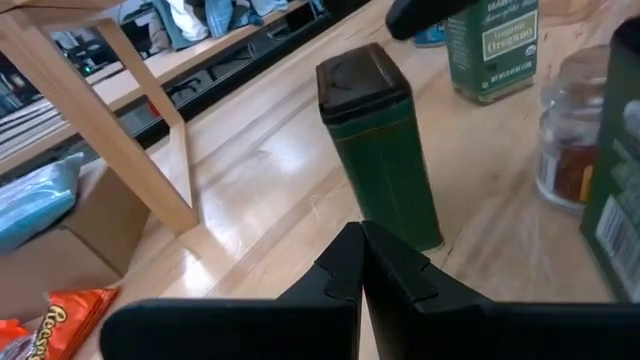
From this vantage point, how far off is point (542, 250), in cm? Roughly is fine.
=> 13 cm
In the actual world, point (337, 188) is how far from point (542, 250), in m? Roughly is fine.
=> 0.11 m
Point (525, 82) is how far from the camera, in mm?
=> 217 mm
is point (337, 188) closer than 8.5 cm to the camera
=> no
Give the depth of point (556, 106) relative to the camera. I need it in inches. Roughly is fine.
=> 5 in
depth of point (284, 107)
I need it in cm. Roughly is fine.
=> 36 cm
